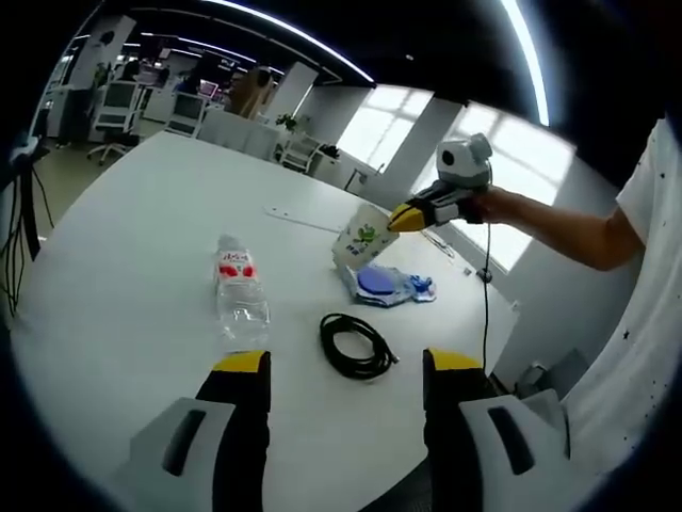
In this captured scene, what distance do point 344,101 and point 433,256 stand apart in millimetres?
4963

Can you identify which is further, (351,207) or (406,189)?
(406,189)

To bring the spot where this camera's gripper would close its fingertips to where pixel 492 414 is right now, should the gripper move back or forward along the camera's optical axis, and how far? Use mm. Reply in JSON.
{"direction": "back", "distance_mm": 77}

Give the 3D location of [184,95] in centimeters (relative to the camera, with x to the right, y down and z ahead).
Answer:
(-178.3, -173.7, 149.7)

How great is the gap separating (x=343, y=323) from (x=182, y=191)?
0.439 m

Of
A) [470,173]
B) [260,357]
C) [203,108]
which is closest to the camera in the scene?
[260,357]

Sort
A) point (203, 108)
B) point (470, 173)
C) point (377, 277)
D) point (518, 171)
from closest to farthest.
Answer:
point (470, 173) < point (377, 277) < point (203, 108) < point (518, 171)

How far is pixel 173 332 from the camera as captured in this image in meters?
0.173

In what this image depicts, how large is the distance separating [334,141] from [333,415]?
5.129 m

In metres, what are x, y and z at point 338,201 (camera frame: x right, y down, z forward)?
(-0.042, -0.246, 1.029)

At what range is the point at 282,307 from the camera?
11.98 inches

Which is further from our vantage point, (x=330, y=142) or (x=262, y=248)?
(x=330, y=142)

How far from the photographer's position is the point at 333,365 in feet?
0.864

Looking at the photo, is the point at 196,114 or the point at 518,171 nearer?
the point at 196,114

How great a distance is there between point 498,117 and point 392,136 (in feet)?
6.073

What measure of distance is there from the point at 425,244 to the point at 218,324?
1.248 metres

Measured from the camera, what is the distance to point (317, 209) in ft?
2.473

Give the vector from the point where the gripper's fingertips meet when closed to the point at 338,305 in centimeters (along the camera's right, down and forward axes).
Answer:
(-1.3, 3.9, 25.6)

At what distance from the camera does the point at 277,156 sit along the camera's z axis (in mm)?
3112

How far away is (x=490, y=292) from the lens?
1.296 m

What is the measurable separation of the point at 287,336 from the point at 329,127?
17.895 ft

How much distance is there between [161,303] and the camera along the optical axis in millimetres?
187

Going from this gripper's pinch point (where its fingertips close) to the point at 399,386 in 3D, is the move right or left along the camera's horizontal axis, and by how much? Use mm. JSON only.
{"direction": "right", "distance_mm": 79}

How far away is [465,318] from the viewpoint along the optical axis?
0.651m

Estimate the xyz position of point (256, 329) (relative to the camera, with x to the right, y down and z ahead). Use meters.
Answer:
(-0.097, 0.080, 0.217)

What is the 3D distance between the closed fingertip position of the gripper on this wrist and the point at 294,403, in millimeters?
134

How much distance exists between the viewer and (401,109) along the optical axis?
3.345m
